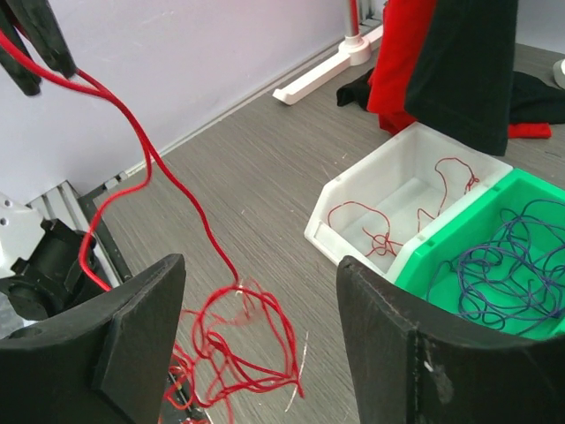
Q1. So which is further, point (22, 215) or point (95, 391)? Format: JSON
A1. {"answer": "point (22, 215)"}

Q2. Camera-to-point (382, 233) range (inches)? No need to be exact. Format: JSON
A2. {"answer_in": 18}

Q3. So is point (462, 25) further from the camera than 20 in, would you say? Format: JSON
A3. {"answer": false}

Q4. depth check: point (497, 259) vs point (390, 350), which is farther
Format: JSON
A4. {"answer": "point (497, 259)"}

